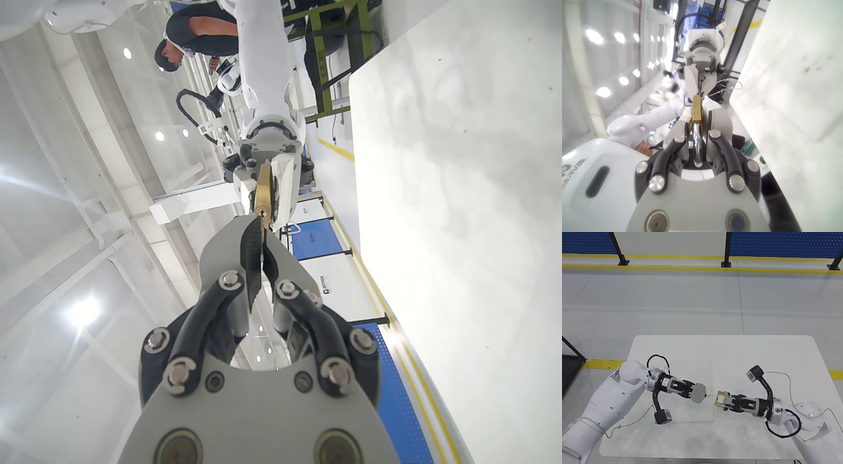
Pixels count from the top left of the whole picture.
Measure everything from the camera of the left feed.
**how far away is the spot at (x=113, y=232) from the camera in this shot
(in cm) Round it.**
302 centimeters

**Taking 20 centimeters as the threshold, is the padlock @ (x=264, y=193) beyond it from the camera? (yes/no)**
no

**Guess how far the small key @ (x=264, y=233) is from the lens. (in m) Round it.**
0.13 meters

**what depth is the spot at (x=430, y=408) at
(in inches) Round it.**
60 inches

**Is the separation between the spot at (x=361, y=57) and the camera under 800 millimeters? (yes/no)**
no

